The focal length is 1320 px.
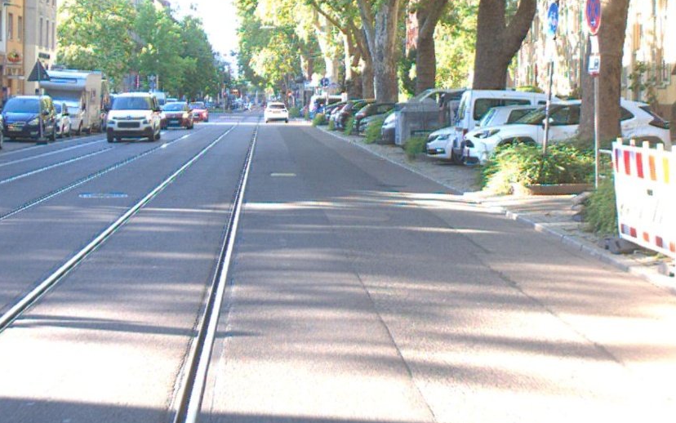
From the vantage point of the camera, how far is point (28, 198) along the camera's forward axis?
20317mm

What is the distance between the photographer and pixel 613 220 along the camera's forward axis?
14874mm

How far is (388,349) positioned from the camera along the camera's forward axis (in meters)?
8.26

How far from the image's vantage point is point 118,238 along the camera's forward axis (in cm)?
1489

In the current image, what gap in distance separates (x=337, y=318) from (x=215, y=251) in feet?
14.8

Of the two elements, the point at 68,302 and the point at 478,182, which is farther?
the point at 478,182

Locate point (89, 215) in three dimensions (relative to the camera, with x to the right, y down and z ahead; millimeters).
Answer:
(-3342, 48, 17687)

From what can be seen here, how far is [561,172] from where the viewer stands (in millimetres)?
22159

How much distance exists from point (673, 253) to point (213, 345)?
588 centimetres

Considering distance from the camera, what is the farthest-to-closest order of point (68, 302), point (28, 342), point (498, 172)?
point (498, 172)
point (68, 302)
point (28, 342)

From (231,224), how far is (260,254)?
11.3 ft

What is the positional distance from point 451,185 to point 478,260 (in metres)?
12.1

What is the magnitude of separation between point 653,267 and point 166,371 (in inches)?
259

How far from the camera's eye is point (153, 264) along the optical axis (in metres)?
12.4

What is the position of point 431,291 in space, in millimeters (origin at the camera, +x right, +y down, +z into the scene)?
(773, 622, 11044)

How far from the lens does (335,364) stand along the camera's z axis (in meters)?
7.75

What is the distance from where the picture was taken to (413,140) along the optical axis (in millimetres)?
36635

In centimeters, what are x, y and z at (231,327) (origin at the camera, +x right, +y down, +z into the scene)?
(-72, 74, 904)

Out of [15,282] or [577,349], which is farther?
[15,282]

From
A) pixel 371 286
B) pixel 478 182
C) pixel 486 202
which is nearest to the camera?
pixel 371 286

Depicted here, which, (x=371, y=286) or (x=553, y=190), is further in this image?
(x=553, y=190)

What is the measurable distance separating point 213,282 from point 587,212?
672cm

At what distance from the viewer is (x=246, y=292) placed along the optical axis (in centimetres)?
1065
